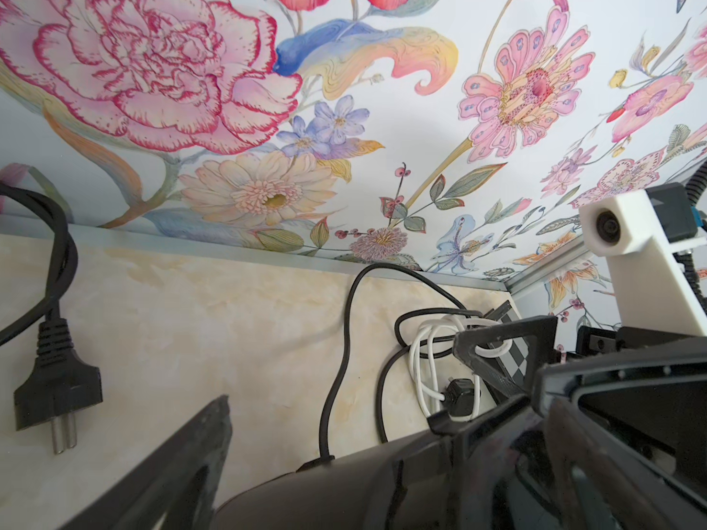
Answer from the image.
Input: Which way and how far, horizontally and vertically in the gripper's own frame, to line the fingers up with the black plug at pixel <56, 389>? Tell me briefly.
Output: It's 19.3 cm to the left and 7.0 cm down.
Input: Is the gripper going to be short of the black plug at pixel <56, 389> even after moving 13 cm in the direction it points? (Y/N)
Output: N
